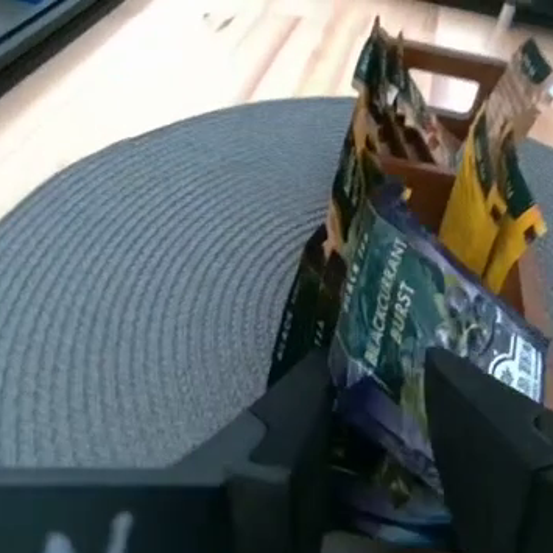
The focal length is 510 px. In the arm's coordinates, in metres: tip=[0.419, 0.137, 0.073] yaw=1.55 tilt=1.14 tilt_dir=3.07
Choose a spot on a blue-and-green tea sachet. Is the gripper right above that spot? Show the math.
Blue-and-green tea sachet: at (433, 318)
Going straight down, the gripper lands at: (382, 372)
Gap right in the picture ≈ 0.009 m
Gap up in the picture ≈ 0.004 m
Picture right, in the arm's axes = (cos(yaw), sin(yaw)) = (cos(1.55), sin(1.55)) = (0.021, 1.000)
Picture up, in the arm's axes = (-sin(yaw), cos(yaw)) = (-1.000, 0.021)
Move = gap right × picture right + gap up × picture up = 0.009 × (0.021, 1.000) + 0.004 × (-1.000, 0.021) = (-0.004, 0.009) m
Target = tip + move = (0.419, 0.137) + (-0.004, 0.009) = (0.415, 0.146) m
Length of the move = √((-0.004)² + 0.009²) = 0.010 m
Lined up (within 0.02 m)? 0.010 < 0.02, so yes
